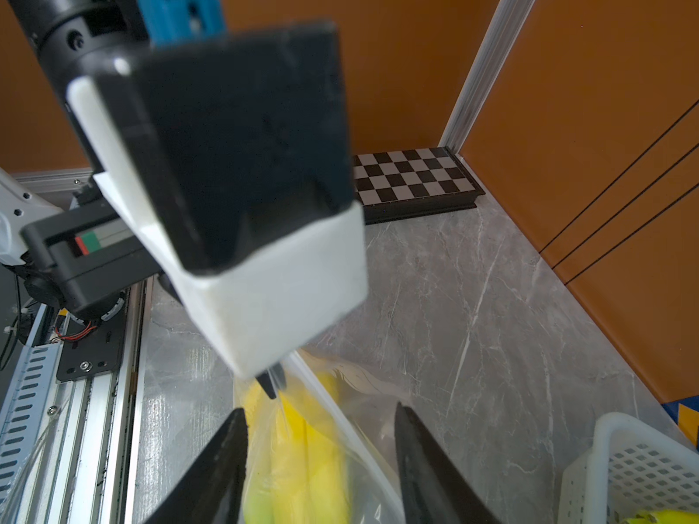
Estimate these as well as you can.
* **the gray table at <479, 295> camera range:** 53.2 centimetres
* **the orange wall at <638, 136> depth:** 46.8 centimetres
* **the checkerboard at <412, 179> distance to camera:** 62.5 centimetres
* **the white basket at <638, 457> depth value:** 35.0 centimetres
